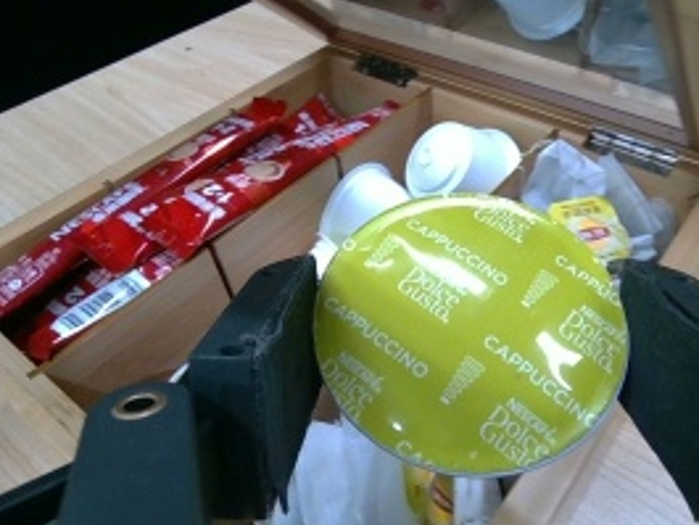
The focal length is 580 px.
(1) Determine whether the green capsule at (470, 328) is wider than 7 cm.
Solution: No.
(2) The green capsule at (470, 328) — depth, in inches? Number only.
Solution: 3.3
